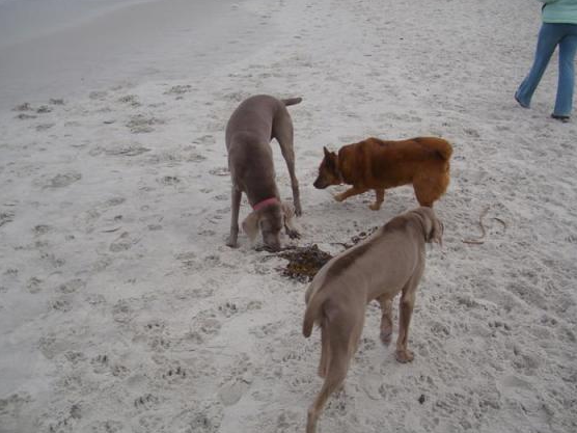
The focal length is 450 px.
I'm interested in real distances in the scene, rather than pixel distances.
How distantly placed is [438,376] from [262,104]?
3135mm

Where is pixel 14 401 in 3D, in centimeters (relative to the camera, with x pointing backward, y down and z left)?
(-295, 120, 177)

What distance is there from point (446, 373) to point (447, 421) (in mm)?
386

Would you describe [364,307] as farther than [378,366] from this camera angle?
No

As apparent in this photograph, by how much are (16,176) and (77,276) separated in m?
2.27

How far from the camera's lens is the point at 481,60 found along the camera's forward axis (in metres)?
9.45

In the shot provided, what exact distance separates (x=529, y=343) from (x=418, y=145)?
205cm

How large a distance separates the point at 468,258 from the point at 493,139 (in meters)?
2.85

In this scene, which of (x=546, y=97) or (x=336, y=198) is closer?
(x=336, y=198)

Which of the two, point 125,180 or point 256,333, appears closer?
point 256,333

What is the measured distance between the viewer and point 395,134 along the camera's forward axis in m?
6.29

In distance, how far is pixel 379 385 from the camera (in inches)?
120

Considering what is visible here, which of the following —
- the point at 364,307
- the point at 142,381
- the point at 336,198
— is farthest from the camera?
the point at 336,198

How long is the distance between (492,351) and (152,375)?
2.43 metres

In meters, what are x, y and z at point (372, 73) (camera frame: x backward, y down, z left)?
(-8.58, -2.69, -1.58)

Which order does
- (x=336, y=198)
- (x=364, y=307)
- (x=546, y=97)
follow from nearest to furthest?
(x=364, y=307)
(x=336, y=198)
(x=546, y=97)

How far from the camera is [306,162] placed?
5.80 meters

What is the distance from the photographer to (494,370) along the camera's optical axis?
10.3ft

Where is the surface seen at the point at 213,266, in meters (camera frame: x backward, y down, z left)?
(-4.15, 0.46, 0.69)

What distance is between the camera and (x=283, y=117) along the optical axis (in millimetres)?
4925

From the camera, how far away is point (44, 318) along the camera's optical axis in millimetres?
3592

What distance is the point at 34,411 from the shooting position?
9.47 feet

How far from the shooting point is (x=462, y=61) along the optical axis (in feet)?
30.6
